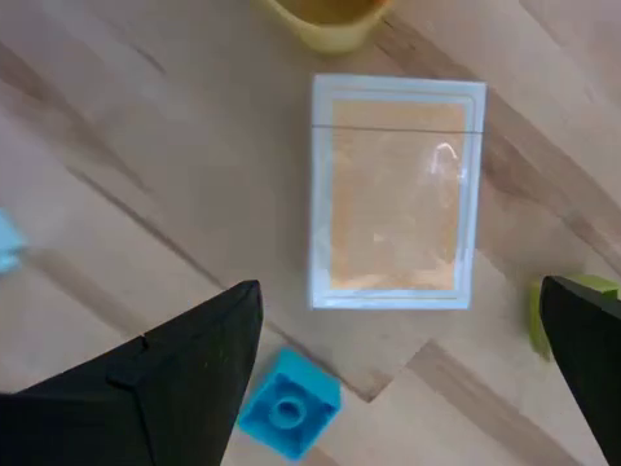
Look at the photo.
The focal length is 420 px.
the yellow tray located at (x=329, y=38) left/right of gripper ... left
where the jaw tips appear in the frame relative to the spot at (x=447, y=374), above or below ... above
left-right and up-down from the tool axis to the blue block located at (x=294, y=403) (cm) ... 4.2 to the left / 7.1 down
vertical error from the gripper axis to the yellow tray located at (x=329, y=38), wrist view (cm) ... 6.7 up
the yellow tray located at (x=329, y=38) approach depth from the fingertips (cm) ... 7.5
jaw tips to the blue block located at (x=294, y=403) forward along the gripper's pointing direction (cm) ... 4.0
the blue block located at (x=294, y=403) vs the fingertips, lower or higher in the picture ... lower
